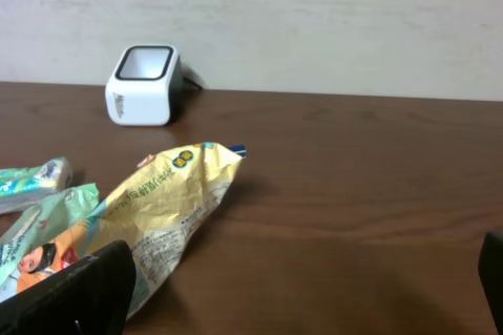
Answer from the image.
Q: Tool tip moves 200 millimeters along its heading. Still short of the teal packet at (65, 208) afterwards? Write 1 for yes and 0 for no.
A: 0
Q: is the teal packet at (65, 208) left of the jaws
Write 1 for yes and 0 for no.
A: 1
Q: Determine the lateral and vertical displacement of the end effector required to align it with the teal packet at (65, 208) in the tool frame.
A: left by 202 millimeters, down by 100 millimeters
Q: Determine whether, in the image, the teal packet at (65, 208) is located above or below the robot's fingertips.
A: above
